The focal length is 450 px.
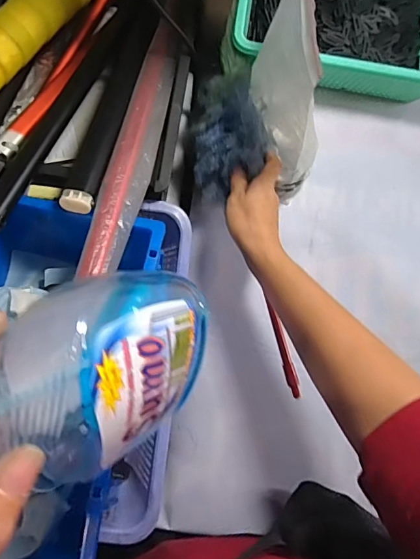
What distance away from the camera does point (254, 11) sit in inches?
23.34

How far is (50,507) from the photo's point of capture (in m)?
0.408

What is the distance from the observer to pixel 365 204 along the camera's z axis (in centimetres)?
60.7

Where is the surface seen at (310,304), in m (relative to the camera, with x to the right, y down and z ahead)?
(0.087, 0.019, 0.412)

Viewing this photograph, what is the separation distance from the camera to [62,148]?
556 millimetres

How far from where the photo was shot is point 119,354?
20.9 centimetres

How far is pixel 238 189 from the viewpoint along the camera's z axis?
0.472m

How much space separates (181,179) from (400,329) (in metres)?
0.340

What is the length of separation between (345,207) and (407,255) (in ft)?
0.334

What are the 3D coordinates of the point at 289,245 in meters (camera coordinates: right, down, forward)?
(0.103, -0.049, 0.604)

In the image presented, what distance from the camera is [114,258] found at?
1.307ft

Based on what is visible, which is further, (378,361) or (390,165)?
(390,165)

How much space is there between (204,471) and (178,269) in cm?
24.7

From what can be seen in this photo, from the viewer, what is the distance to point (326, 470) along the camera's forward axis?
574mm

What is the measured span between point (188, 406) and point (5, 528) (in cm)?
43.3

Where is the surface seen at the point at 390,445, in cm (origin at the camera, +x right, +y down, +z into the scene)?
(12.6, 11.4, 35.3)

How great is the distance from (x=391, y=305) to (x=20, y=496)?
21.55 inches

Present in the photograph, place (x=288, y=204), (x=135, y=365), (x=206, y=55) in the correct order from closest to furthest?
(x=135, y=365)
(x=206, y=55)
(x=288, y=204)

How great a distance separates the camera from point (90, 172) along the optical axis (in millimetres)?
418

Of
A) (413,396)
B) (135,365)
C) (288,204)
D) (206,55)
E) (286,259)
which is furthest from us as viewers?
(288,204)

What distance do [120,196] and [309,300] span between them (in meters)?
0.198

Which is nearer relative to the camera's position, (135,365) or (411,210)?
(135,365)
